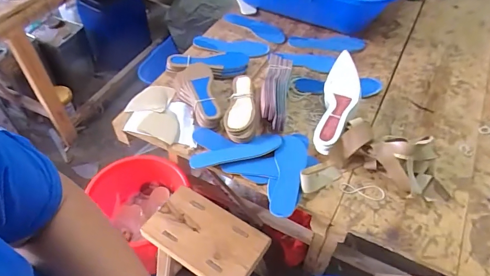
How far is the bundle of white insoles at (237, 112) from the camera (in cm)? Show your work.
Edges: (239, 75), (239, 142)
Actual span ≈ 17.4 cm
Span in pixels = 142 - 75 = 67 px
Focal length ≈ 360 px
Depth = focal length * actual span / span in pixels = 360 * 17.4 / 67 = 93.5 cm
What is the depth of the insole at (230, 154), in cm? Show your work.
Edges: (189, 165), (282, 141)
Actual span ≈ 22.7 cm
Span in pixels = sqrt((282 - 189)^2 + (165 - 141)^2) = 96 px
Depth = focal length * actual span / span in pixels = 360 * 22.7 / 96 = 85.1 cm
